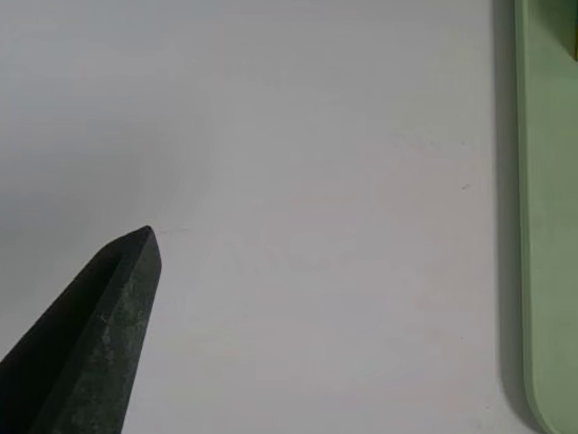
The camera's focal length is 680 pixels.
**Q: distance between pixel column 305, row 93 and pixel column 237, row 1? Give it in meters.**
I get 0.047 meters.

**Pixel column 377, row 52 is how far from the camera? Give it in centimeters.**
Maybe 30.1 centimeters.

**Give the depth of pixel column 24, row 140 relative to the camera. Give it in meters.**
0.269 meters, roughly.

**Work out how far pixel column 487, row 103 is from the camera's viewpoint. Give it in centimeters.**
Looks like 30.7 centimeters.

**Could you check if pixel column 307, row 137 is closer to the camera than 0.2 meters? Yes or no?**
no

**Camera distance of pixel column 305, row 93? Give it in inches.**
Somewhere near 11.5 inches.

